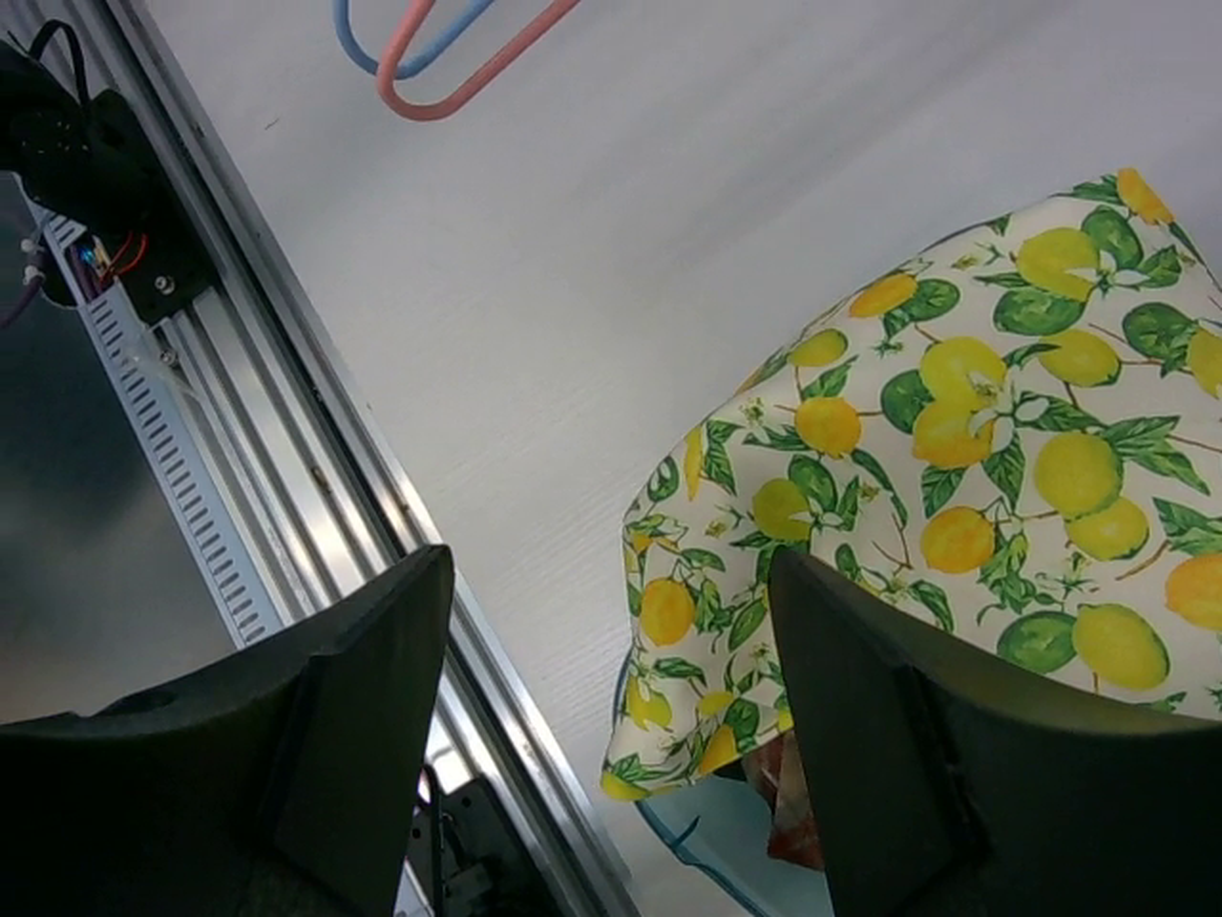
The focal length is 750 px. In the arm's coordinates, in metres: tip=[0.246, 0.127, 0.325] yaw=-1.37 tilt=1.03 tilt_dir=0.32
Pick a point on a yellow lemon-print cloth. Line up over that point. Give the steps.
Yellow lemon-print cloth: pixel (986, 438)
Where the gripper would land: (683, 568)
Gap right in the picture ≈ 0.094 m
Gap up in the picture ≈ 0.037 m
Picture right, in the arm's axes = (cos(yaw), sin(yaw)) = (cos(-1.37), sin(-1.37)) = (0.199, -0.980)
Picture up, in the arm's axes = (-sin(yaw), cos(yaw)) = (0.980, 0.199)
Move = gap right · picture right + gap up · picture up = 0.094 · (0.199, -0.980) + 0.037 · (0.980, 0.199) = (0.055, -0.085) m
Target = tip + move = (0.246, 0.127) + (0.055, -0.085) = (0.301, 0.042) m
Distance to move = √(0.055² + (-0.085)²) = 0.101 m
Lined up before the move (within 0.02 m)? 0.101 ≥ 0.02, so no
